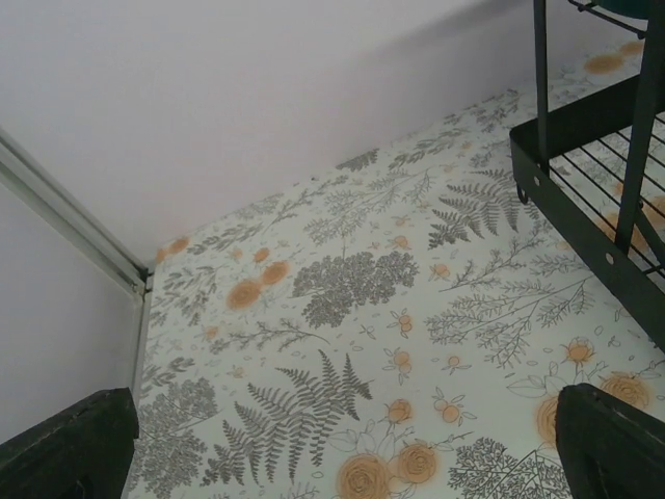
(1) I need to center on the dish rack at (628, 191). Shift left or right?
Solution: right
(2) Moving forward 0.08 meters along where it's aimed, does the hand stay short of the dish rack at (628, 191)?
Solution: Yes
